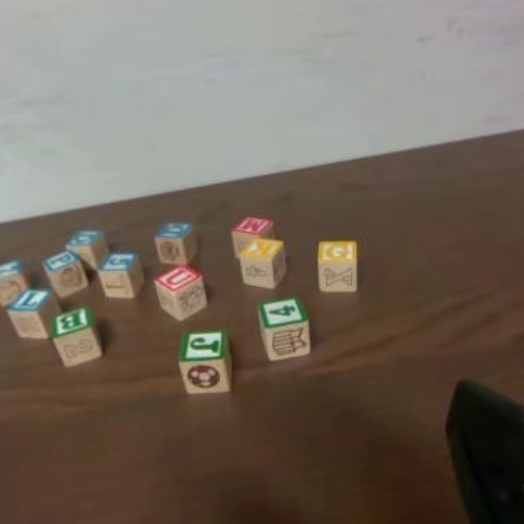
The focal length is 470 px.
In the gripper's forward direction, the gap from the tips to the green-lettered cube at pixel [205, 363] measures 0.18 meters.
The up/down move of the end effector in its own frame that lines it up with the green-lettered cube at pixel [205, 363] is 0.12 meters down.
